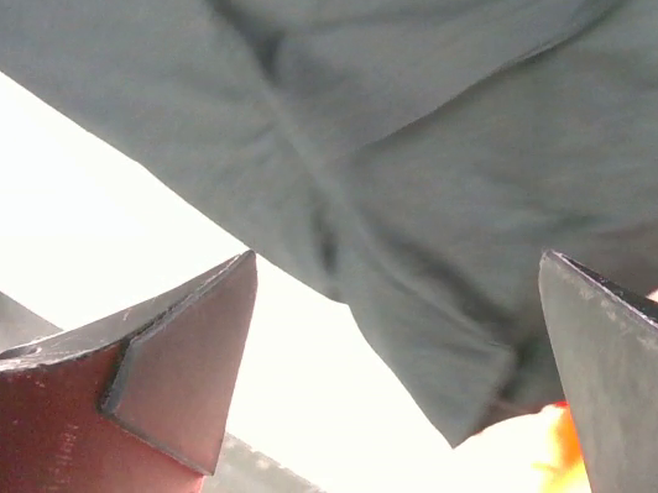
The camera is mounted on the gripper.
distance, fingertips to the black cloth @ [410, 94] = 4 inches
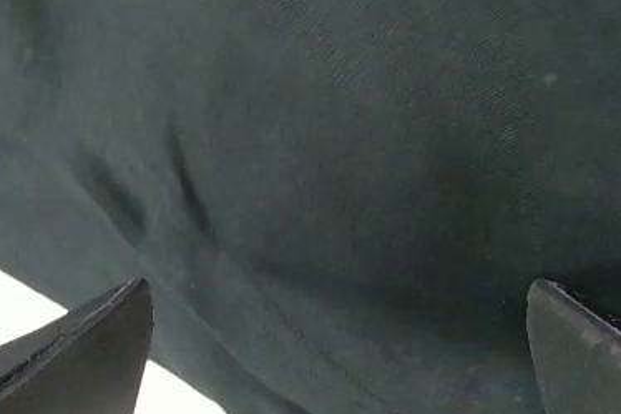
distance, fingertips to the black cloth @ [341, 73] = 2 inches
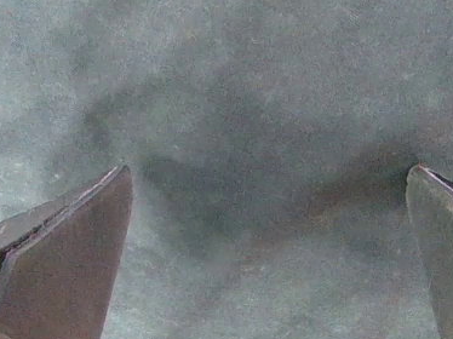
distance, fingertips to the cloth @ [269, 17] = 2 inches
